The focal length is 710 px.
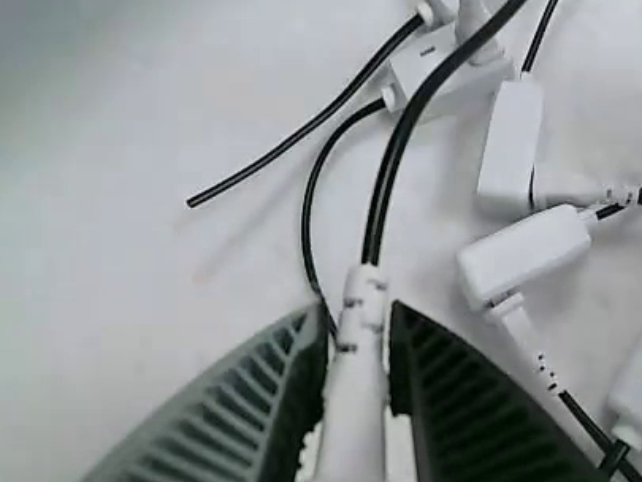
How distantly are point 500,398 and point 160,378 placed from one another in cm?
23.6

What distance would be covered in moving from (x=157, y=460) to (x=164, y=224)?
0.252 metres

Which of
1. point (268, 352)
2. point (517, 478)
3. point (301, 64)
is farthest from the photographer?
point (301, 64)

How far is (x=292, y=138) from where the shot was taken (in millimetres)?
318

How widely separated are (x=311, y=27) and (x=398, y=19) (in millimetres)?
43

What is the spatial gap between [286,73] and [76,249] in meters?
0.128

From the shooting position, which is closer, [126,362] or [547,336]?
[547,336]

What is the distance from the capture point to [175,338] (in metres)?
0.321

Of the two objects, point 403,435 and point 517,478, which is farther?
point 403,435

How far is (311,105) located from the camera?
1.076 ft

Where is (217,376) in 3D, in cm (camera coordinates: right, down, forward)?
(-1.5, 1.9, 10.6)

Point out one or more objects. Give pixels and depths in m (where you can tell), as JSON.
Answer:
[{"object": "white two-prong plug", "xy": [352, 408]}, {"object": "tabletop", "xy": [65, 214], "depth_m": 0.355}, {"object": "table", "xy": [65, 181], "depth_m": 0.360}]

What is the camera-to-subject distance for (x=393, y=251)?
11.78 inches

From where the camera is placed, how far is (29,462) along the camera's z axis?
0.328m

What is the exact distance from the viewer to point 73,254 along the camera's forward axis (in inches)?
13.71

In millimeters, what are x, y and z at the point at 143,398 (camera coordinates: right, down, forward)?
(-75, 67, 318)

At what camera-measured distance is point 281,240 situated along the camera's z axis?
31.6cm

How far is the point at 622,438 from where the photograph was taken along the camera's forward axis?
248mm
